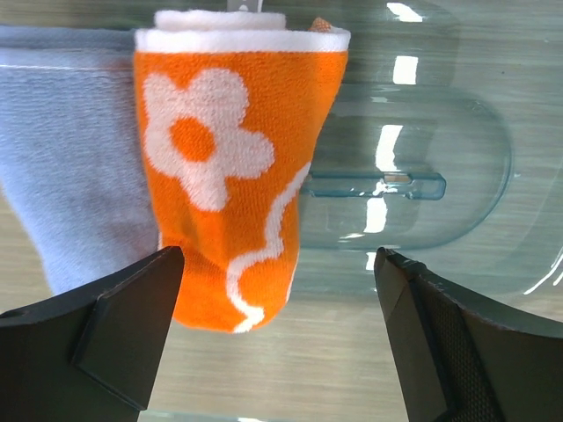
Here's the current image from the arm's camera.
[request] With pixel (271, 40) as zero, what's the depth of pixel (396, 200) (cm)? Number only.
[reply] 9.9
[request] Compute the depth of pixel (162, 314) in camera coordinates. Report lengths in cm. Number only.
[reply] 12.3
[request] I need to know: is pixel (538, 104) over 40 cm from the camera? Write 1 for yes and 0 for no.
[reply] 0
[request] What's the camera depth reading for pixel (466, 222) (cm)? Number only.
[reply] 20.9
[request] How far is pixel (246, 278) from where the picture was taken (cm)? Number only.
[reply] 15.1
[request] What's the camera depth reading for pixel (242, 80) (cm)? Number only.
[reply] 10.9
